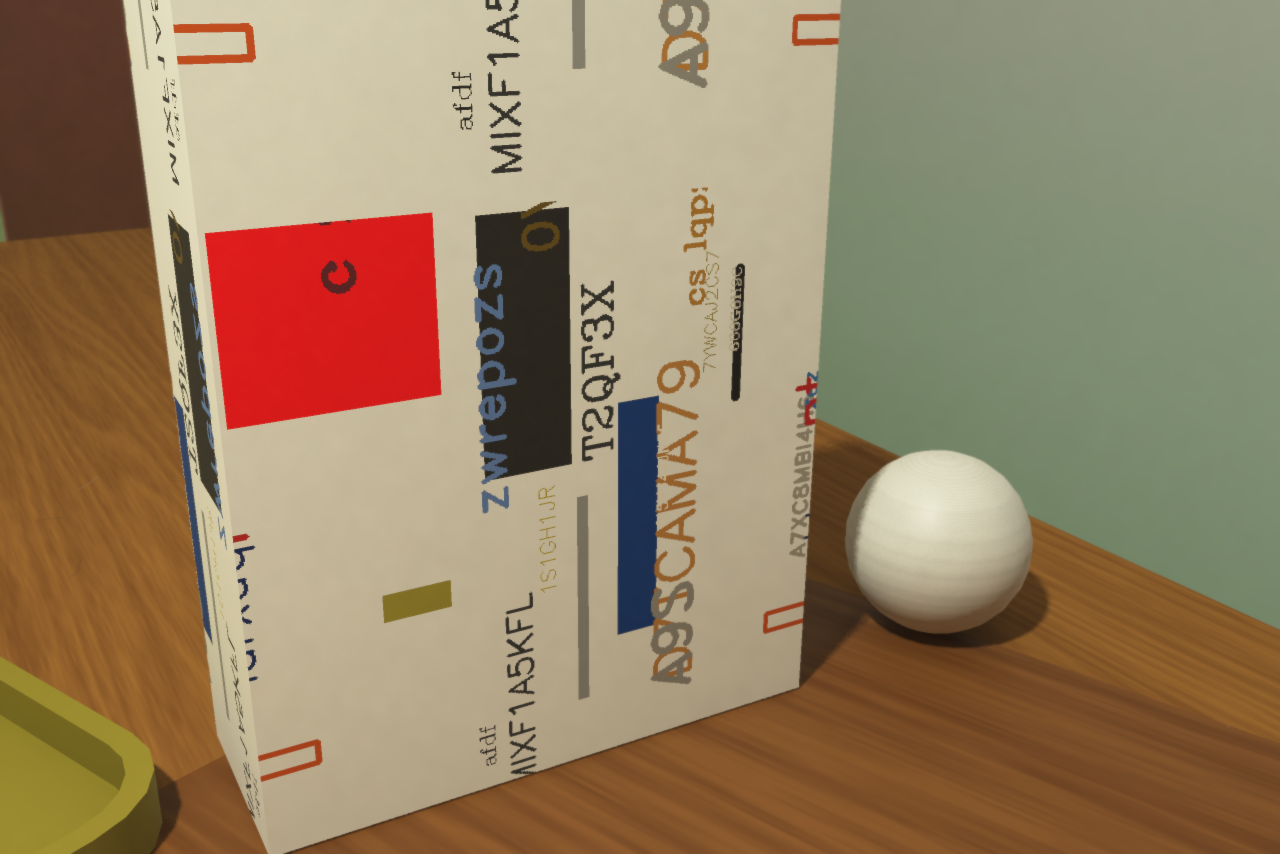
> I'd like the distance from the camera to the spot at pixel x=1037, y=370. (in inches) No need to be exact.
30 inches
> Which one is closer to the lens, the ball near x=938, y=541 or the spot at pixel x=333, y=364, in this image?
the spot at pixel x=333, y=364
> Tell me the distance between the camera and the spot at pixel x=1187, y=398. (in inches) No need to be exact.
27 inches
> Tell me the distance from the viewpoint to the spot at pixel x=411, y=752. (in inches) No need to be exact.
12 inches
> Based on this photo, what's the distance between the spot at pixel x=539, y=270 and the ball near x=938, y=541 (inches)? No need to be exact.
6 inches
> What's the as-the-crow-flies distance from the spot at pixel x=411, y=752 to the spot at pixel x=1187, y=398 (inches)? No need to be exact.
21 inches
